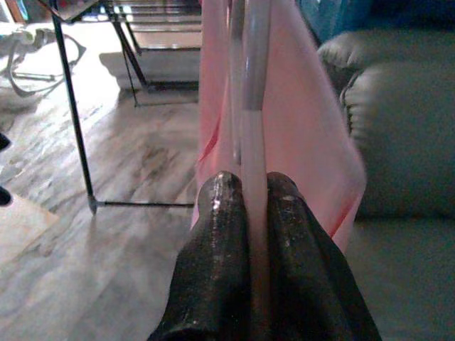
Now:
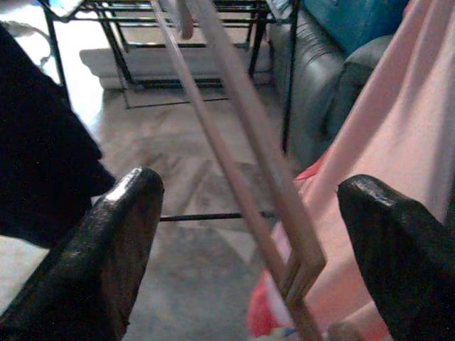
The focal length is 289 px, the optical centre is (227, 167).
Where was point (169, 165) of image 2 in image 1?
[168, 158]
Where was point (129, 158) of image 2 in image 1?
[134, 151]
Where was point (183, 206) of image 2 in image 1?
[175, 195]
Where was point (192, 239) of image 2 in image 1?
[178, 225]
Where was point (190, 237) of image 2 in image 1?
[176, 223]
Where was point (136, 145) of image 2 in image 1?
[142, 139]
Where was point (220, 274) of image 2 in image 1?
hidden
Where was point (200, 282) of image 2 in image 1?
hidden
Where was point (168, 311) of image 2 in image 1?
[146, 285]
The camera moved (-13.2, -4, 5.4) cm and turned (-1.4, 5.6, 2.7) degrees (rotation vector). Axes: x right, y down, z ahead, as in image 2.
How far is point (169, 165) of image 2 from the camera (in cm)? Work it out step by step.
Same point in image 1: (168, 158)
Lens distortion: small
Without the rotation = (168, 158) rotated by (1.4, -5.6, -2.7) degrees = (137, 154)
Parallax in x = 137 - 169 = -32 px
Pixels from centre = 137 - 227 = -90 px
Depth = (focal length * move right - pixels from centre * move ahead) / parallax = (289 * (-13.2) - (-90) * 5.4) / (-32) = (-3814.8 - (-486)) / (-32) = -3328.8 / (-32) = 104.0 cm
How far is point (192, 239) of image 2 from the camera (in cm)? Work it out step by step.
Same point in image 1: (178, 225)
Lens distortion: small
Without the rotation = (178, 225) rotated by (1.4, -5.6, -2.7) degrees = (151, 222)
Parallax in x = 151 - 192 = -41 px
Pixels from centre = 151 - 227 = -76 px
Depth = (focal length * move right - pixels from centre * move ahead) / parallax = (289 * (-13.2) - (-76) * 5.4) / (-41) = (-3814.8 - (-410.4)) / (-41) = -3404.4 / (-41) = 83.0 cm
